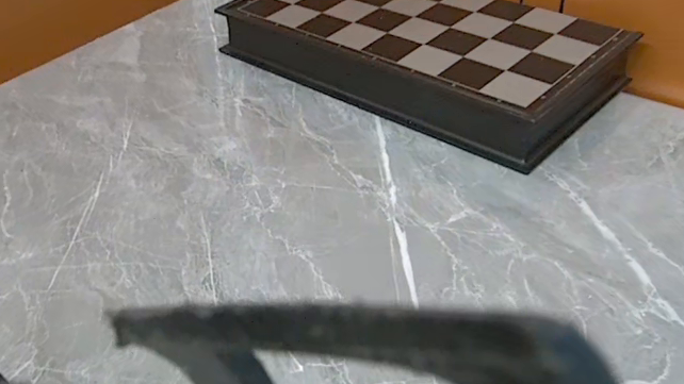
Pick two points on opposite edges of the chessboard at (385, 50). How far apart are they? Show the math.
True size ≈ 32.6 cm
Opposite edges: (220, 7), (598, 107)
Apparent size = sqrt((598 - 220)^2 + (107 - 7)^2) = 391 px
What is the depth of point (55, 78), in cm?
66.2
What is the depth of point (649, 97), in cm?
57.4
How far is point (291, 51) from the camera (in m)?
0.60
